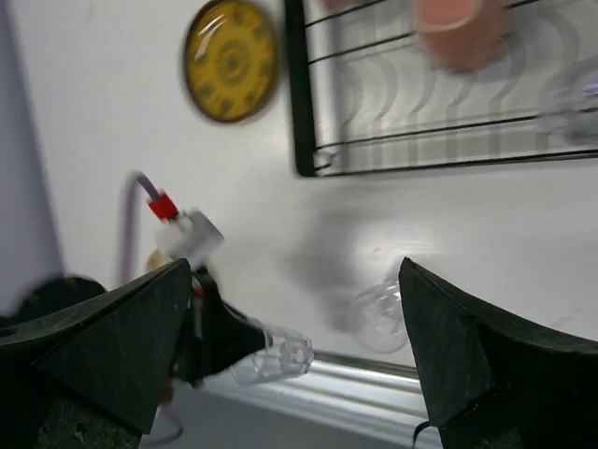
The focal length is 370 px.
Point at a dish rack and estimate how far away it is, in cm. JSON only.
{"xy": [375, 109], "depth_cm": 37.7}
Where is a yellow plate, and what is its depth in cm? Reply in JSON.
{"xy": [229, 44], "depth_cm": 46.3}
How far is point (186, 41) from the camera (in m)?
0.483
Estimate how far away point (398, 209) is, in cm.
39.4
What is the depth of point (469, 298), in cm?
10.1
